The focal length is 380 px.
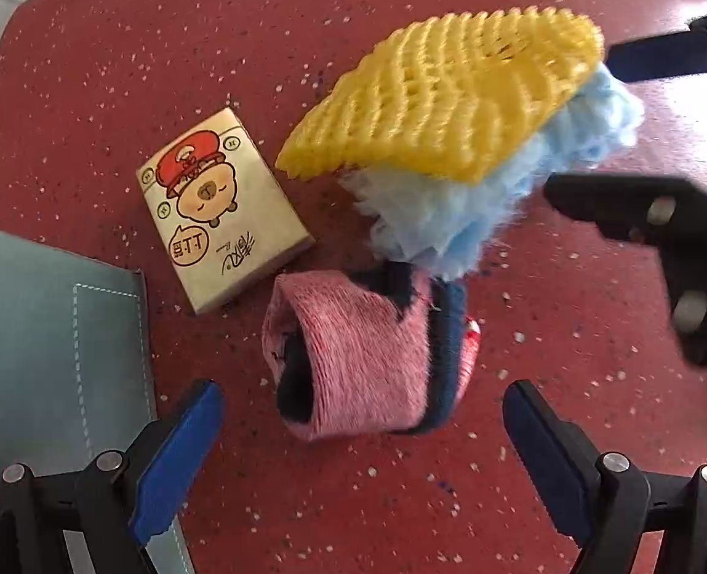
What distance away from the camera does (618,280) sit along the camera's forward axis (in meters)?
0.158

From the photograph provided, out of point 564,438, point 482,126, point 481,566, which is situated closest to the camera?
point 564,438

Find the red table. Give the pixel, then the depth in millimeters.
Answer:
(174, 10), 189 millimeters

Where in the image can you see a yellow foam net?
[445, 97]

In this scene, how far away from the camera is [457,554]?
0.484 ft

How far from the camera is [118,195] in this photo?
174 millimetres

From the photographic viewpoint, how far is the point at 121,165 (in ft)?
0.578

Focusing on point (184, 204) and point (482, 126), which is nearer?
point (482, 126)

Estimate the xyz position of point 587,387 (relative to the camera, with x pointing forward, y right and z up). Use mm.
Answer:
(154, 112, -49)

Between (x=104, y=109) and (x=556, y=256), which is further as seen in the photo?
(x=104, y=109)

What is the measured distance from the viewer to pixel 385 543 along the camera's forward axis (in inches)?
5.90

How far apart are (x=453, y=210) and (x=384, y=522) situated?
139 millimetres

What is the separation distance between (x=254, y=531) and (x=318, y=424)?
0.084 m

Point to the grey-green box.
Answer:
[58, 349]

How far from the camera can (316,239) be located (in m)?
0.166

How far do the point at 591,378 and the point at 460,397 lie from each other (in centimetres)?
6.8

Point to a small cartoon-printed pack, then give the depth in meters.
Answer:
[221,207], 0.149 meters

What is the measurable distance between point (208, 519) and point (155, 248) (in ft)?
0.454

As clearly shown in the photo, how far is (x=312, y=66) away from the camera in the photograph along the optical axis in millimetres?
177

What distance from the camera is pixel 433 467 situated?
0.153 m

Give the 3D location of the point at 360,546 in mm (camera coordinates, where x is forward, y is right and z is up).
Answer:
(150, 2, -123)
